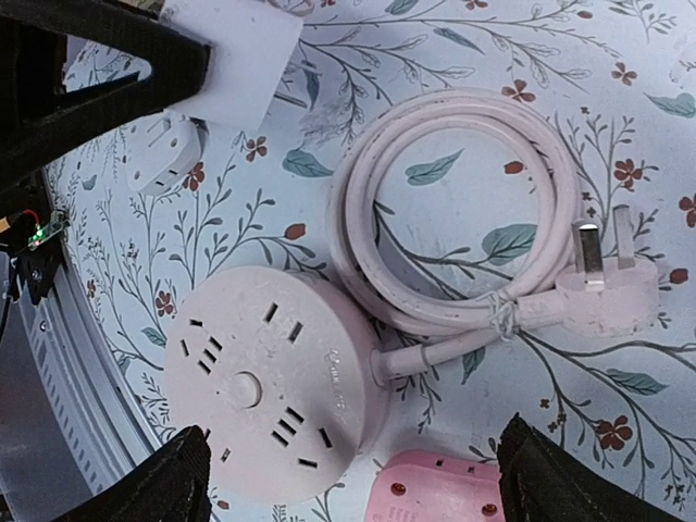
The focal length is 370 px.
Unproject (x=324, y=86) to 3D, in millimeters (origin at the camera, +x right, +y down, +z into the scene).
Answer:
(-13, -88, 176)

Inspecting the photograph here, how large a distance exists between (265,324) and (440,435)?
0.08 meters

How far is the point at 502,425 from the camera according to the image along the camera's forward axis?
125 millimetres

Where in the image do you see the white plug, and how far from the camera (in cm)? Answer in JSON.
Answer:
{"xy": [234, 65], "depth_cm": 9.5}

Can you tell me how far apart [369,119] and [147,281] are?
0.16 m

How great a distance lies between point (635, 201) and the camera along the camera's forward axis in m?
0.12

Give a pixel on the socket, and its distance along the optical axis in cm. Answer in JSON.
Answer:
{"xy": [272, 392], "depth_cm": 13.1}

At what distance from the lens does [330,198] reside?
0.536ft

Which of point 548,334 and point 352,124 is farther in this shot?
point 352,124

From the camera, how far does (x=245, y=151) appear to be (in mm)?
189

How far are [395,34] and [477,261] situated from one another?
0.12 meters

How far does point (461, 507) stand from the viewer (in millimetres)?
111

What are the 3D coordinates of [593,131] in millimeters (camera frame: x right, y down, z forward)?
(102, -53, 125)

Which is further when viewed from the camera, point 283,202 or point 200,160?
point 200,160

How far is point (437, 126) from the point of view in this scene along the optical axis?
5.91 inches

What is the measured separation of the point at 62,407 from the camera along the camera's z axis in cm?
23.6

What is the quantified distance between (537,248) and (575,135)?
0.05m

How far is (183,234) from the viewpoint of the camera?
198mm

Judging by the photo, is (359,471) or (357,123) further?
(357,123)
